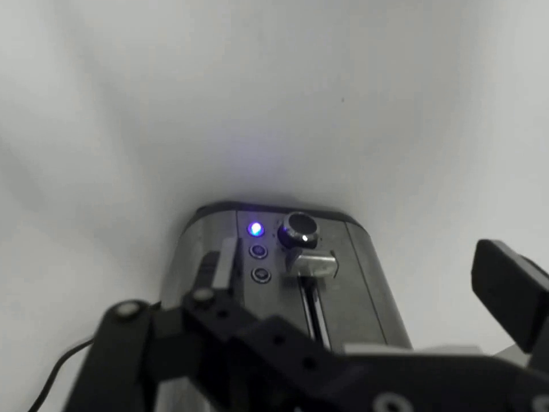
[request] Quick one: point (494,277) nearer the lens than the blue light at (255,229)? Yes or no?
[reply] yes
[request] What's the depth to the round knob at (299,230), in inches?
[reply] I'd estimate 10.8 inches.
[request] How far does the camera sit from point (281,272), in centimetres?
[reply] Roughly 26.1 centimetres from the viewpoint.
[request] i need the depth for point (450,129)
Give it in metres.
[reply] Depth: 0.300 metres.
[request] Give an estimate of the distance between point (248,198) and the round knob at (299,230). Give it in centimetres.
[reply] About 6.0 centimetres apart.
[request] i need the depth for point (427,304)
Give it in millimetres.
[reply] I'd say 419 millimetres.
